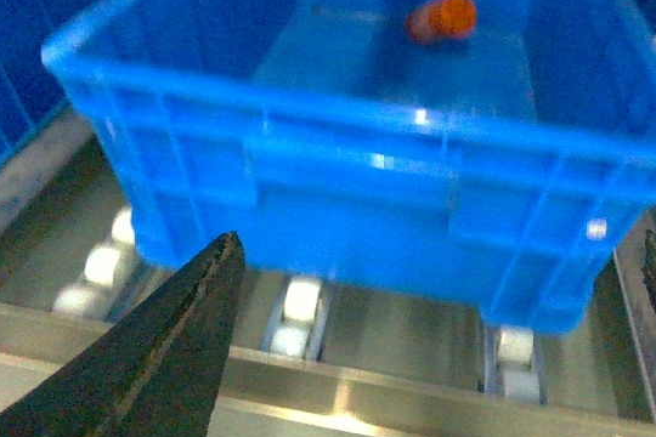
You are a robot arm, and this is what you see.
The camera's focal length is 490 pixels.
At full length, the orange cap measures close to 3.3 in.
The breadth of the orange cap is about 1.9 in.
